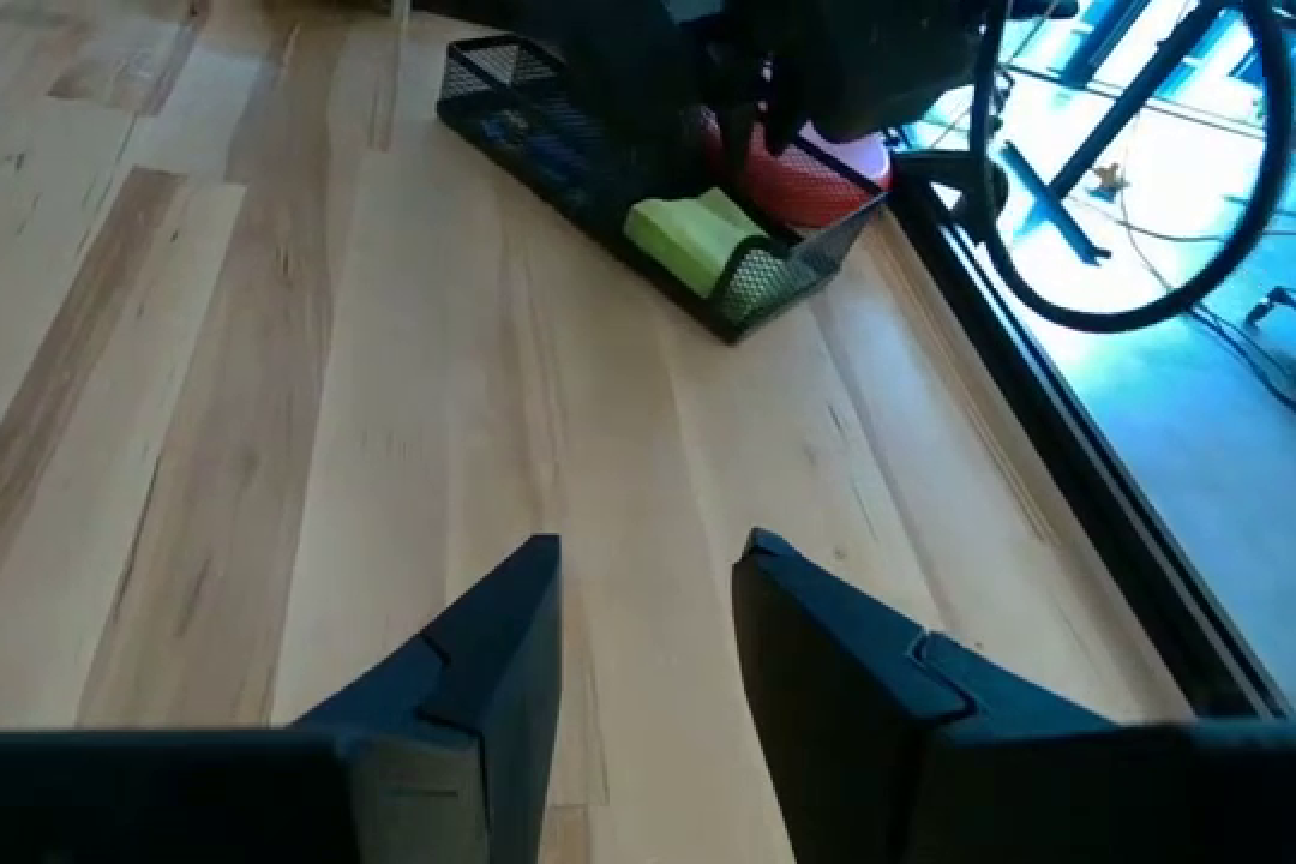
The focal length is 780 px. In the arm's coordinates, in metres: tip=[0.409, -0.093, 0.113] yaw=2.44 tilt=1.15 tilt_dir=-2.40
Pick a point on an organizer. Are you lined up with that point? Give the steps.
Organizer: at (550, 145)
Going straight down, the gripper lands at: (492, 837)
Offset right in the image ≈ -0.004 m
Offset up in the image ≈ 0.310 m
Image right, in the arm's axes = (cos(yaw), sin(yaw)) = (cos(2.44), sin(2.44)) = (-0.764, 0.645)
Image up, in the arm's axes = (-sin(yaw), cos(yaw)) = (-0.645, -0.764)
Move = offset right × image right + offset up × image up = -0.004 × (-0.764, 0.645) + 0.310 × (-0.645, -0.764) = (-0.197, -0.239) m
Goal = tip + move = (0.409, -0.093) + (-0.197, -0.239) = (0.212, -0.332) m
Length of the move = √((-0.197)² + (-0.239)²) = 0.310 m
Lined up (within 0.02 m)? 0.310 ≥ 0.02, so no
